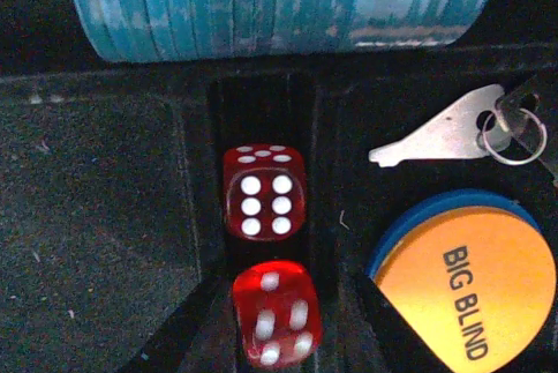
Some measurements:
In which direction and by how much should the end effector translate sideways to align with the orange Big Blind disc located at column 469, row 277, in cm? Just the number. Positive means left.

-4.5

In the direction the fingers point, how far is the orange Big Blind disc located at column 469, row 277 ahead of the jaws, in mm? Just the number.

13

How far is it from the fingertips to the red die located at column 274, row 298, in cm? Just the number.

0.4

